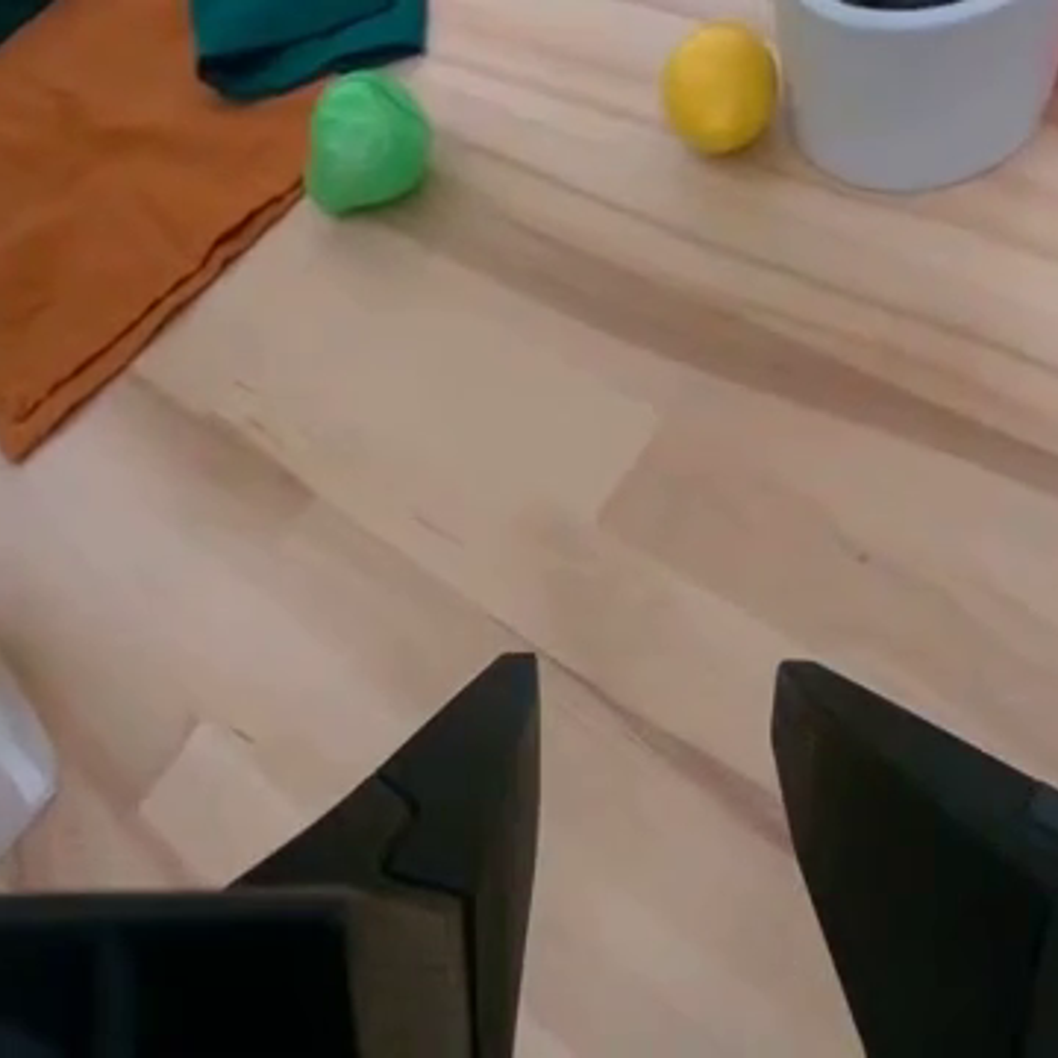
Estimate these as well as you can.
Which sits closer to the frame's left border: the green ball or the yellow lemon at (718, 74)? The green ball
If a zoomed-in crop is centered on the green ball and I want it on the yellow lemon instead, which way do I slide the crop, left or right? Right
